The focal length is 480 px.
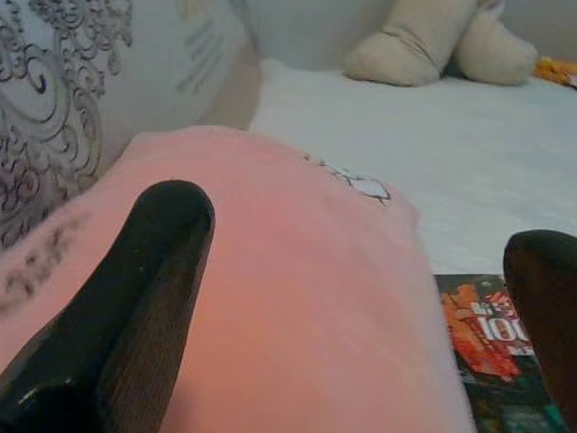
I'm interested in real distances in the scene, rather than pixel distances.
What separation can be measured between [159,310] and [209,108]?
66.1cm

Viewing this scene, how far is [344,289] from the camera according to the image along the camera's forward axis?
21.0 cm

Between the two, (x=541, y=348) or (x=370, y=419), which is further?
(x=370, y=419)

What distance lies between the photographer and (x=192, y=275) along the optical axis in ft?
0.29

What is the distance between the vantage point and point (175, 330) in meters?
0.08

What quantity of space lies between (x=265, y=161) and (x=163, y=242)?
0.23m

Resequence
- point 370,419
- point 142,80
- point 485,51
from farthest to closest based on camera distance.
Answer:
1. point 485,51
2. point 142,80
3. point 370,419

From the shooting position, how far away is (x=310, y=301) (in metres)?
0.19

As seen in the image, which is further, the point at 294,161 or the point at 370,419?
the point at 294,161

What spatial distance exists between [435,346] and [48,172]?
0.807ft

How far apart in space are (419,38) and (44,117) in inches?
38.44

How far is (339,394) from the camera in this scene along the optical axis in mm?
161

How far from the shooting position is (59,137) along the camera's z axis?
1.040ft

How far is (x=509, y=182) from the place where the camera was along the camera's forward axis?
619 millimetres

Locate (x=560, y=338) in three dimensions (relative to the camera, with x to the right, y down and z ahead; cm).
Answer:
(4.8, 2.2, 8.1)

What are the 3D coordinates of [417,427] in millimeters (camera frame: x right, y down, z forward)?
(45, 74, 165)

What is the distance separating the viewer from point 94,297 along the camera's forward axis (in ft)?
0.22

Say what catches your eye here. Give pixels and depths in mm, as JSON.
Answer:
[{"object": "book", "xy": [502, 367], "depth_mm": 323}]
